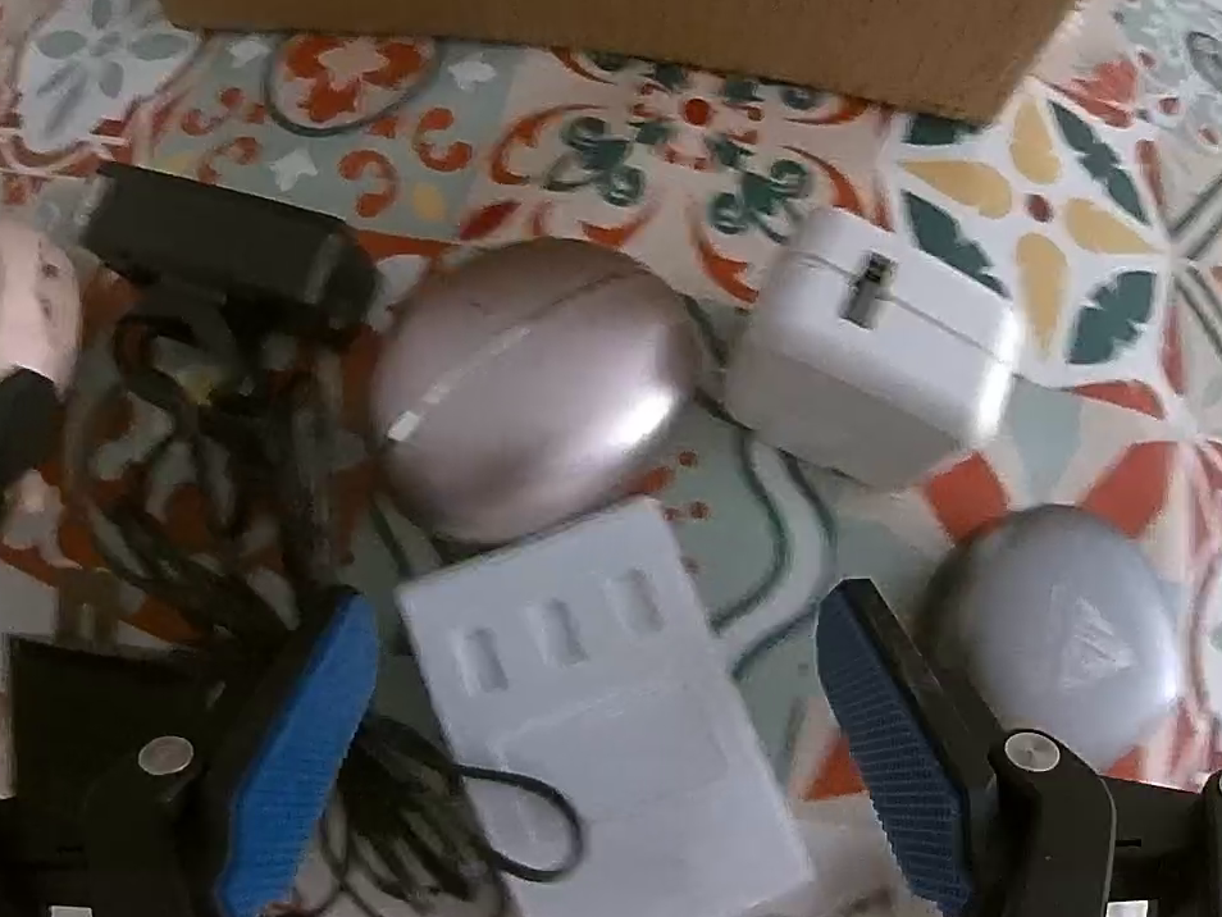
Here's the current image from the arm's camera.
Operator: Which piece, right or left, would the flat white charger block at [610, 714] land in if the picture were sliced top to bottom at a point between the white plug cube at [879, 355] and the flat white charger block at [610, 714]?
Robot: left
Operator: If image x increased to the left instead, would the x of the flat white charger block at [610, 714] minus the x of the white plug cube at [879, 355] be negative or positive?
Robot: positive
